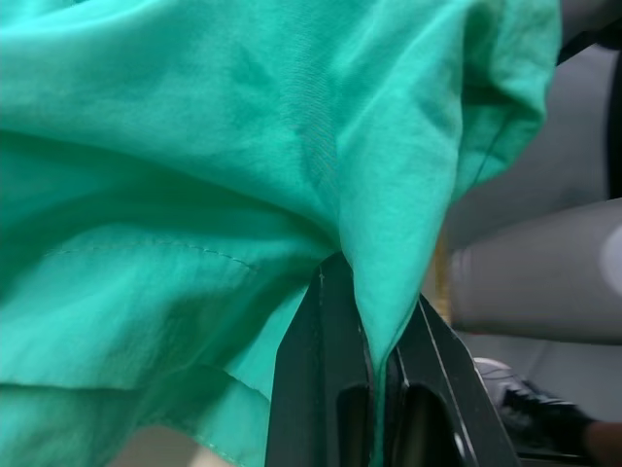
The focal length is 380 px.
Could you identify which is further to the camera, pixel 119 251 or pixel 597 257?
pixel 597 257

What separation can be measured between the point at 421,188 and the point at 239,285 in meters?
0.05

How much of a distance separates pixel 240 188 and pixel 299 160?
1.4cm

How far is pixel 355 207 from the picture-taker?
6.6cm

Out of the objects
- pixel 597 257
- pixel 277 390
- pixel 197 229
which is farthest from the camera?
pixel 597 257

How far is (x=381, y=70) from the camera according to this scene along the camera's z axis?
0.07 m

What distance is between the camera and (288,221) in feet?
0.30

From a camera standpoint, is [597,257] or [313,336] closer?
[313,336]

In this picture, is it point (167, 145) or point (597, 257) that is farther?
point (597, 257)

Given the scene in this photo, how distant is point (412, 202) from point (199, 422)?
0.264 ft

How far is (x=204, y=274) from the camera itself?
3.31 inches

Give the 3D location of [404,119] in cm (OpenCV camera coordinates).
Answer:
(1.5, -1.8, 6.0)

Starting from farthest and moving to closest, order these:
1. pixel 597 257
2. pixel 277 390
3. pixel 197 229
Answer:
pixel 597 257
pixel 197 229
pixel 277 390

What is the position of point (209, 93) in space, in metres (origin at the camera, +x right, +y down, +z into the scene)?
(-0.019, -0.026, 0.070)

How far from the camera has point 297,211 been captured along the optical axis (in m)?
0.09

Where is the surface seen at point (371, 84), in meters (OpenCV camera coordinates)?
(0.011, -0.026, 0.068)

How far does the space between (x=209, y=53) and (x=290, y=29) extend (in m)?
0.02

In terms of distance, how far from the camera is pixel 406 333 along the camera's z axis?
63 millimetres

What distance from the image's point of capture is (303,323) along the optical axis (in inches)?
2.56

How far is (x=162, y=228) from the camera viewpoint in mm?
85

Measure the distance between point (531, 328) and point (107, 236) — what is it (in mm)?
285

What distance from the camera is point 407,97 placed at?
60 mm

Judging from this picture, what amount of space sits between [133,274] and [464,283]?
30.5cm
